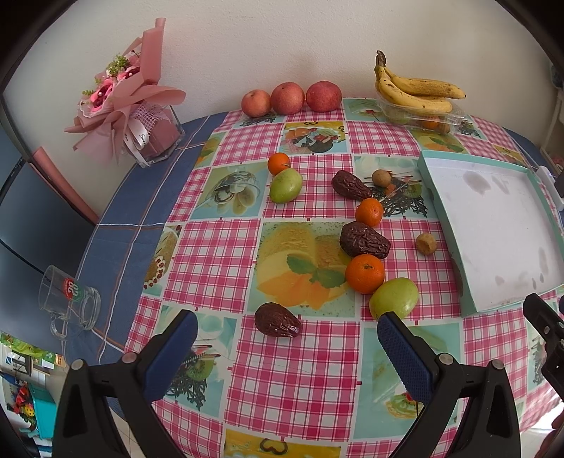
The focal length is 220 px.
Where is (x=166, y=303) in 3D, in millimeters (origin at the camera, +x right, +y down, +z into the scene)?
(-155, 72, 245)

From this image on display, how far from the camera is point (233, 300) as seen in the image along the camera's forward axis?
0.23 meters

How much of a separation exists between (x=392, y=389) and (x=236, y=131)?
496 mm

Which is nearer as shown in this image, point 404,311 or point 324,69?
point 404,311

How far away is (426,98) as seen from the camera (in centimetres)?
27.9

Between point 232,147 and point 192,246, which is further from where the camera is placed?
point 232,147

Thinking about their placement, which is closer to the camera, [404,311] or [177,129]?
[404,311]

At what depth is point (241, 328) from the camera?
8.43 inches

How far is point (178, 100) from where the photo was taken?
29.0 centimetres

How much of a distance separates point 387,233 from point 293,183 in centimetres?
13.0

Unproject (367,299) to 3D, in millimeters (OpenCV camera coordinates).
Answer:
(83, 52, 205)

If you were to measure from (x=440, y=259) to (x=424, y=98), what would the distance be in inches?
13.01

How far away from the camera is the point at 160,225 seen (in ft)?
1.04

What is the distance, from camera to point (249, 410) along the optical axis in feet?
0.54

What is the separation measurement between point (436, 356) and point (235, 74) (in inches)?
24.06

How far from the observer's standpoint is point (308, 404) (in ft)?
0.53

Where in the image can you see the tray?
(445, 197)

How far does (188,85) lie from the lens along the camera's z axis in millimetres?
420
